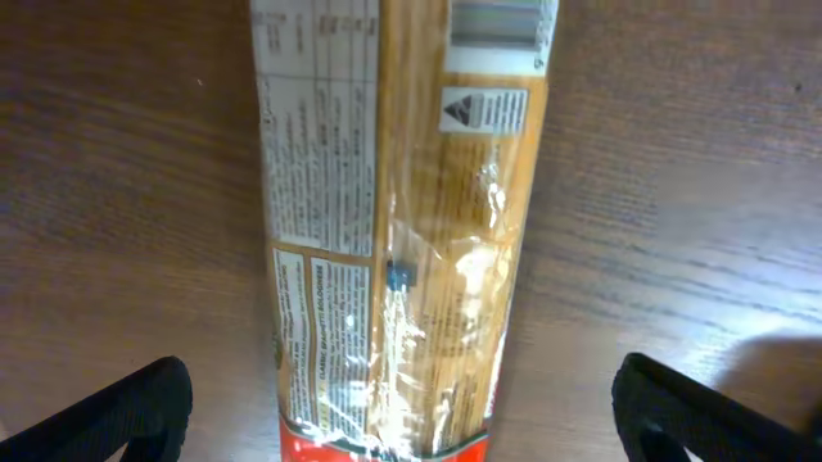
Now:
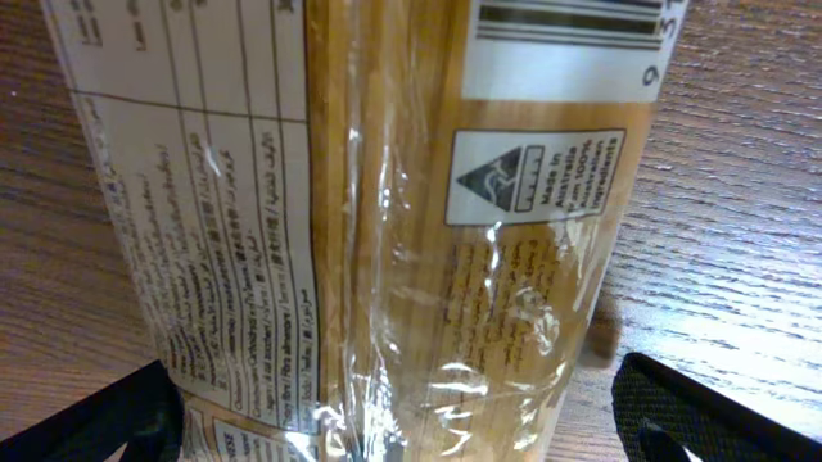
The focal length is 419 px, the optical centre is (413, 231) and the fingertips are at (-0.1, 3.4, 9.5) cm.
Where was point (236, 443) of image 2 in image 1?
[323, 270]
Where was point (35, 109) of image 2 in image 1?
[217, 96]
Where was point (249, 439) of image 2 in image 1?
[332, 266]
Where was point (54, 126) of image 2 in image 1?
[225, 106]
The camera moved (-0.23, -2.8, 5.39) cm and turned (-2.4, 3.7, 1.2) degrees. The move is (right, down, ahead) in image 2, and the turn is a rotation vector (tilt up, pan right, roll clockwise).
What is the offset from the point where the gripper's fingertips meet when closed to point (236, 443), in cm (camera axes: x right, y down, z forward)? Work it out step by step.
Same point in image 1: (323, 270)
Lens distortion: small
Without the rotation = (323, 270) rotated by (2.4, -3.7, -1.2) degrees = (295, 255)
Shift in y = 255 - 443 = -188 px
Pixels from centre = 255 - 231 = 24 px
Depth = (focal length * move down - pixels from centre * move ahead) / shift = (419 * (-2.8) - 24 * 5.39) / (-188) = (-1173.2 - 129.36) / (-188) = -1302.56 / (-188) = 6.9 cm
Right of the camera = (x - centre x) * depth / focal length = (236 - 413) * 6.9 / 419 = -2.9 cm
Down from the camera = (y - centre y) * depth / focal length = (443 - 231) * 6.9 / 419 = 3.5 cm
From the fingertips = (right, down, depth) - fingertips = (-2.9, 3.5, 6.9) - (-0.1, 3.4, 9.5) = (-2.8, 0.1, -2.6) cm
Between the fingers? maybe
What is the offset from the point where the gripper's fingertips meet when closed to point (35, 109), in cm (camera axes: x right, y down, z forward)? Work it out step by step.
Same point in image 1: (217, 96)
Lens distortion: small
Without the rotation = (217, 96) rotated by (2.4, -3.7, -1.2) degrees = (177, 76)
Shift in x = 177 - 35 = 142 px
Pixels from centre = 177 - 413 = -236 px
Depth = (focal length * move right - pixels from centre * move ahead) / shift = (419 * (-0.23) - (-236) * 5.39) / 142 = (-96.37 - (-1272.04)) / 142 = 1175.67 / 142 = 8.3 cm
Right of the camera = (x - centre x) * depth / focal length = (35 - 413) * 8.3 / 419 = -7.5 cm
Down from the camera = (y - centre y) * depth / focal length = (109 - 231) * 8.3 / 419 = -2.4 cm
From the fingertips = (right, down, depth) - fingertips = (-7.5, -2.4, 8.3) - (-0.1, 3.4, 9.5) = (-7.4, -5.8, -1.2) cm
Between the fingers? no
